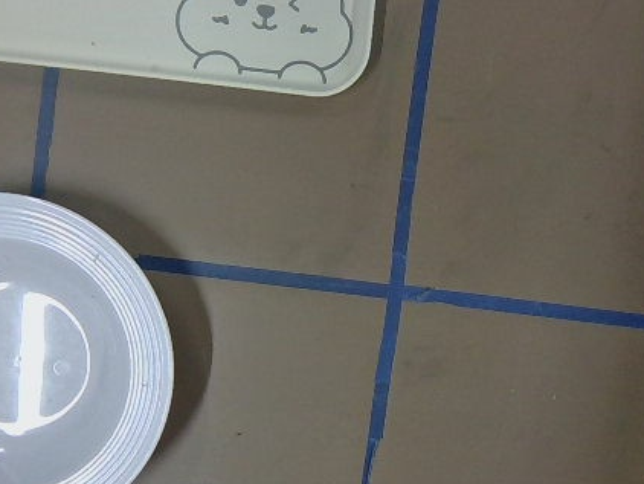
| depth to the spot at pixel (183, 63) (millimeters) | 479 |
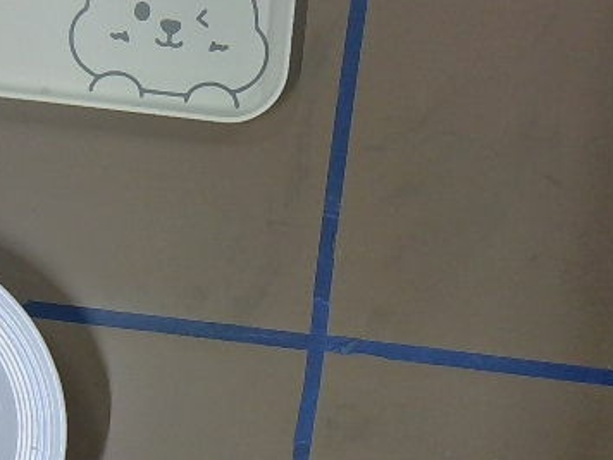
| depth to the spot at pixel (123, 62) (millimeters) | 478 |
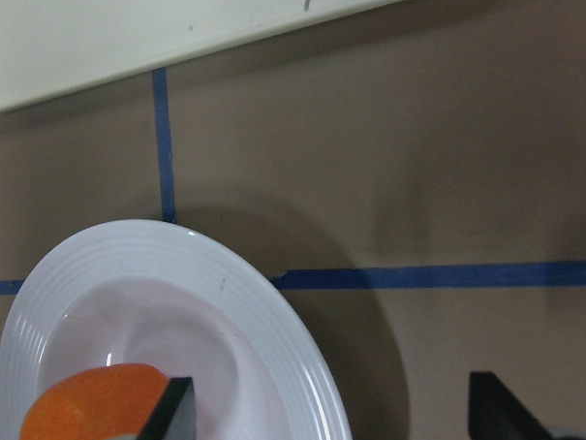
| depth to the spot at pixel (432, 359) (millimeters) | 201 |
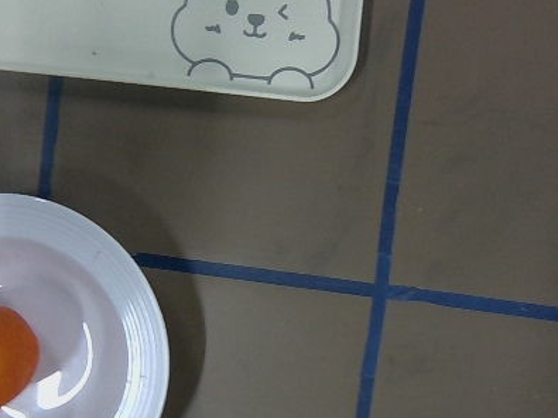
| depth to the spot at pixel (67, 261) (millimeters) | 454 |
